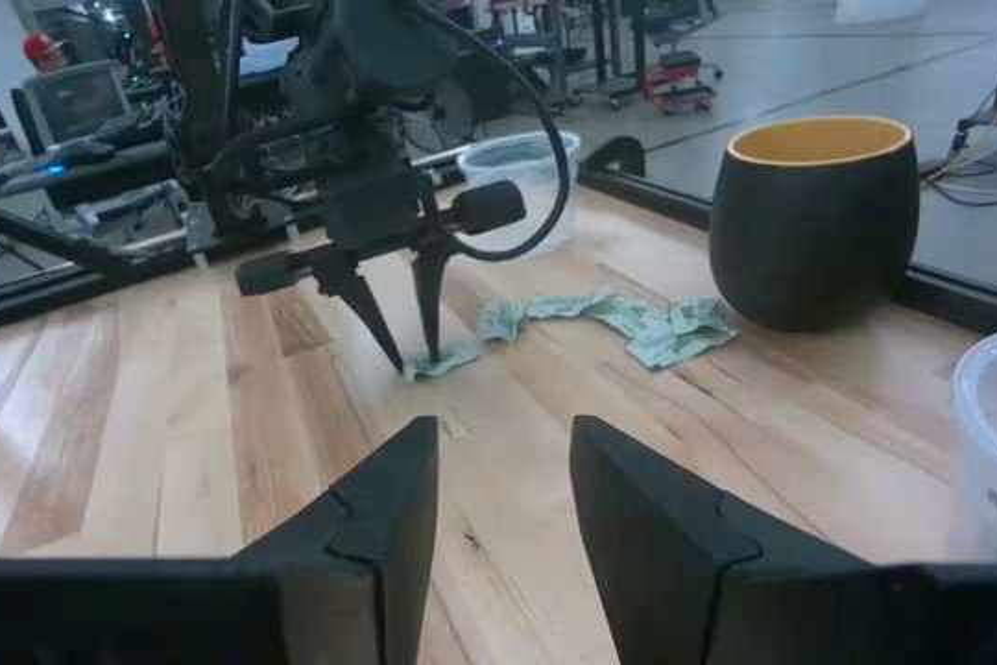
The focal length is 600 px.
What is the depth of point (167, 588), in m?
0.035
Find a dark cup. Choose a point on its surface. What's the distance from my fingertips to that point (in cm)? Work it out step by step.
Where the fingertips would meet: pixel (507, 437), depth ≈ 10.9 cm
Dark cup: pixel (813, 220), depth ≈ 30.4 cm
Forward = object depth - fingertip depth = 30.4 - 10.9 = 19.5 cm
Right of the fingertips ≈ 17.5 cm
Down from the fingertips ≈ -7.7 cm
Distance = √(forward² + right² + down²) = √(19.5² + 17.5² + (-7.7)²) = 27.3 cm
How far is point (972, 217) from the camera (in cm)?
207.1
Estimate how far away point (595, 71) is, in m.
4.184
